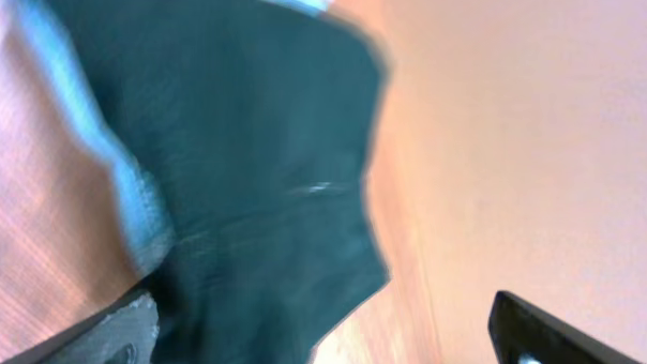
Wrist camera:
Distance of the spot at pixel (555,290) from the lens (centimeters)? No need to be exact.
about 55 centimeters
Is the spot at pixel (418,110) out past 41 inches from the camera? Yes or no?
no
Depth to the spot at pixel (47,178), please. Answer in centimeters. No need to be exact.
about 19 centimeters
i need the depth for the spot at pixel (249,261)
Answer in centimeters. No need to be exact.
about 21 centimeters
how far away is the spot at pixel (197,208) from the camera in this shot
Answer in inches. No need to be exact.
about 7 inches
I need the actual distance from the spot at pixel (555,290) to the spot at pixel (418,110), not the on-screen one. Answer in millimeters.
about 367 millimeters
